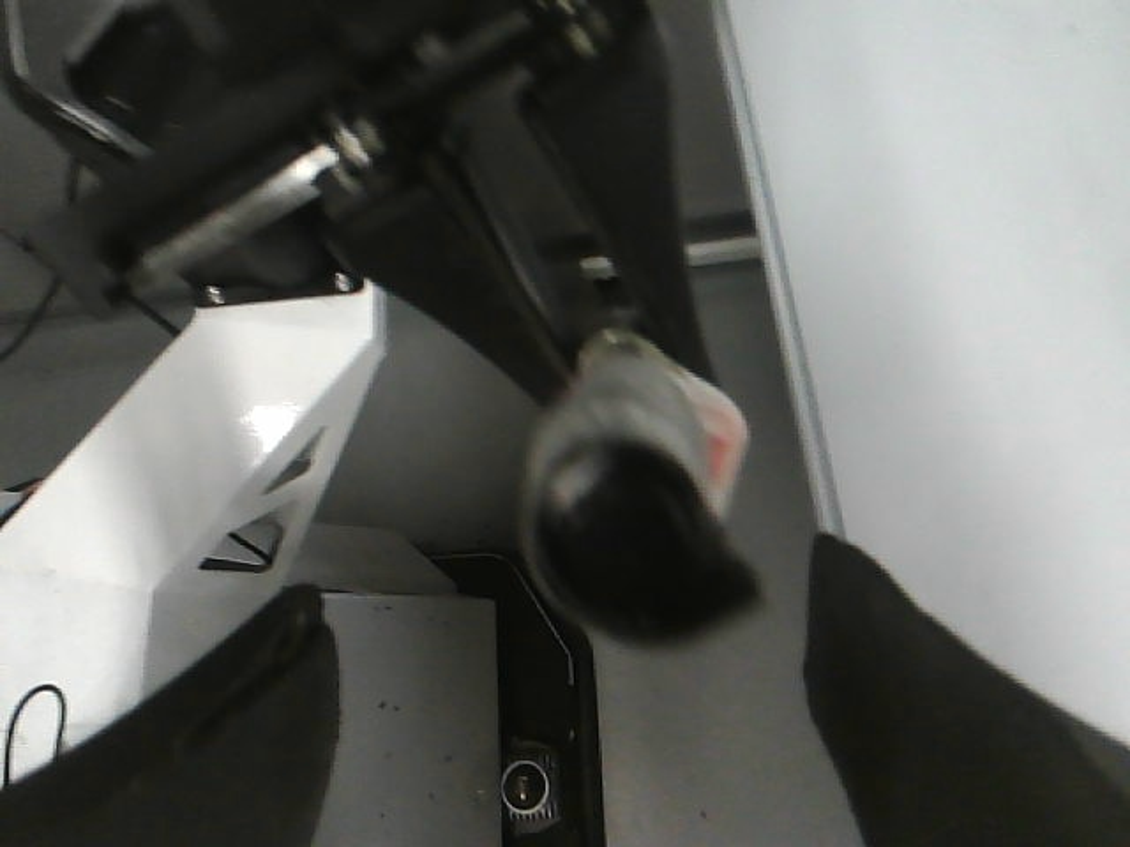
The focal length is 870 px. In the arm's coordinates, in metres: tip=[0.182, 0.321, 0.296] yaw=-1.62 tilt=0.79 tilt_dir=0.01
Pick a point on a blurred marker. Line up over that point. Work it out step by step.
Blurred marker: at (638, 486)
Spot straight below the gripper: (581, 641)
Gap right in the picture ≈ 0.007 m
Gap up in the picture ≈ 0.011 m
Picture right, in the arm's axes = (cos(yaw), sin(yaw)) = (cos(-1.62), sin(-1.62)) = (-0.049, -0.999)
Picture up, in the arm's axes = (-sin(yaw), cos(yaw)) = (0.999, -0.049)
Move = gap right × picture right + gap up × picture up = 0.007 × (-0.049, -0.999) + 0.011 × (0.999, -0.049) = (0.011, -0.008) m
Target = tip + move = (0.182, 0.321) + (0.011, -0.008) = (0.193, 0.313) m
Distance to move = √(0.011² + (-0.008)²) = 0.014 m
Already lined up (within 0.02 m)? 0.014 < 0.02, so yes
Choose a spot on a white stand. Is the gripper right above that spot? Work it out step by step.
White stand: at (212, 442)
Spot straight below the gripper: (581, 641)
Gap right in the picture ≈ -0.226 m
Gap up in the picture ≈ 0.171 m
Picture right, in the arm's axes = (cos(yaw), sin(yaw)) = (cos(-1.62), sin(-1.62)) = (-0.049, -0.999)
Picture up, in the arm's axes = (-sin(yaw), cos(yaw)) = (0.999, -0.049)
Move = gap right × picture right + gap up × picture up = -0.226 × (-0.049, -0.999) + 0.171 × (0.999, -0.049) = (0.182, 0.217) m
Target = tip + move = (0.182, 0.321) + (0.182, 0.217) = (0.364, 0.538) m
Distance to move = √(0.182² + 0.217²) = 0.283 m
Lined up (within 0.02 m)? 0.283 ≥ 0.02, so no
